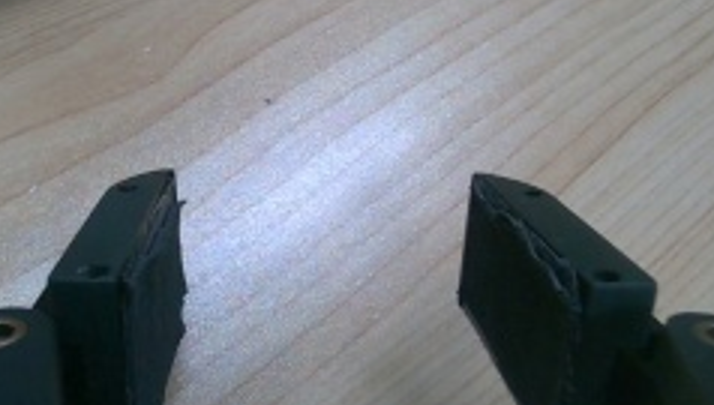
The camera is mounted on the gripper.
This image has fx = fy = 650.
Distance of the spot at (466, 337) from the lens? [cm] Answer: Approx. 12.7 centimetres
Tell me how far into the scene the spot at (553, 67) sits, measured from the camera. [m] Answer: Approx. 0.166 metres
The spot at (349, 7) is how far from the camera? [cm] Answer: Approx. 15.6 centimetres
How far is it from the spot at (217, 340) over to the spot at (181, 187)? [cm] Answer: Approx. 3.1 centimetres
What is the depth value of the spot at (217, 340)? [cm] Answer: Approx. 11.3 centimetres
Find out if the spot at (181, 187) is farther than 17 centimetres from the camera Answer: No
